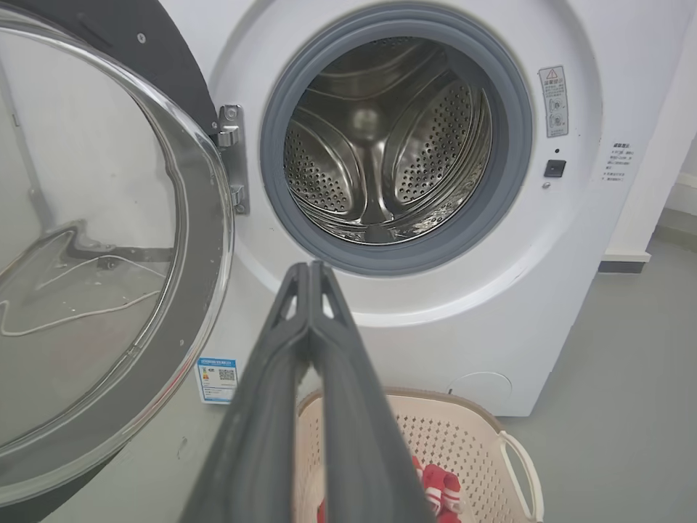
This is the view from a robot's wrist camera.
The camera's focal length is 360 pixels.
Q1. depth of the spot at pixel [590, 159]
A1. 45.7 cm

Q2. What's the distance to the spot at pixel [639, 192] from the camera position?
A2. 111.1 cm

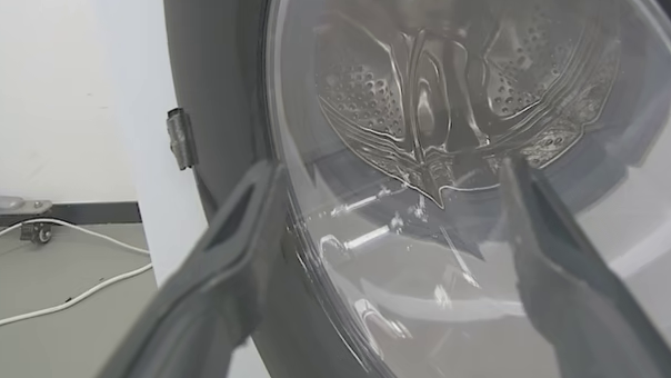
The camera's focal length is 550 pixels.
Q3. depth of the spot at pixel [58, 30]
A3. 105.4 cm

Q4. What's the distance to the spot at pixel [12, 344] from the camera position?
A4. 95.0 cm

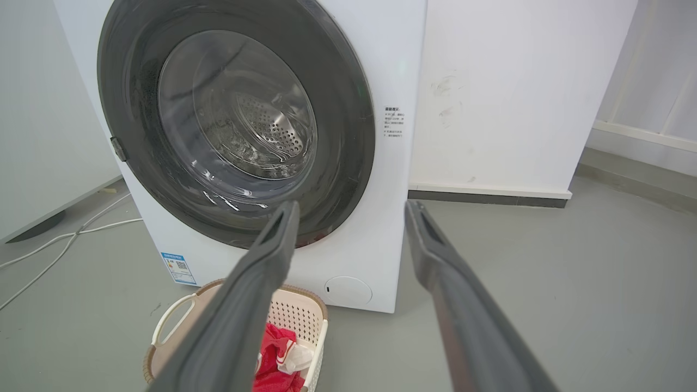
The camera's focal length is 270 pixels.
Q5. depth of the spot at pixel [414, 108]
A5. 40.3 cm

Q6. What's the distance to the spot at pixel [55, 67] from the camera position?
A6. 97.7 cm

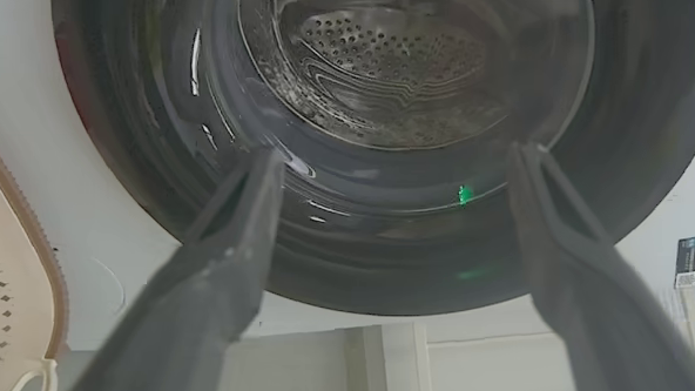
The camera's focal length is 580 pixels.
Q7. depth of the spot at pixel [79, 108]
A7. 47.2 cm

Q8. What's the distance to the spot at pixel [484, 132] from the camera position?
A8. 51.3 cm

